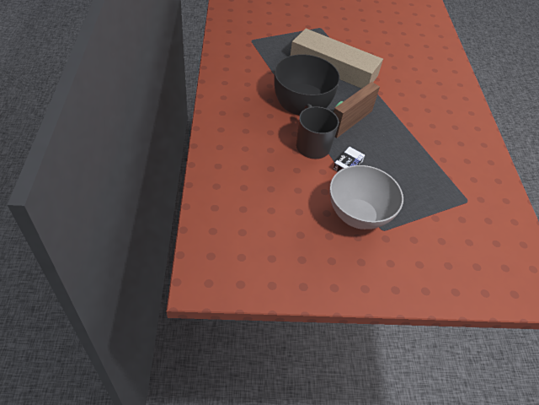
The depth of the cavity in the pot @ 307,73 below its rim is 7.4 cm.
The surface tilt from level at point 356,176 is 68°.
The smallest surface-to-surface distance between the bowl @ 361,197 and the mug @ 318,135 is 9.2 cm.
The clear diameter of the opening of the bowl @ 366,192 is 13.6 cm.
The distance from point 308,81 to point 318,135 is 27.2 cm.
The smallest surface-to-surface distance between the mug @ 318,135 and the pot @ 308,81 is 1.0 cm.
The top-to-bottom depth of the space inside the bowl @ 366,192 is 6.5 cm.
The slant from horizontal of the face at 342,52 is 0°.
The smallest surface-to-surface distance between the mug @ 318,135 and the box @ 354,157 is 3.1 cm.
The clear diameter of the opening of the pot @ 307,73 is 14.9 cm.
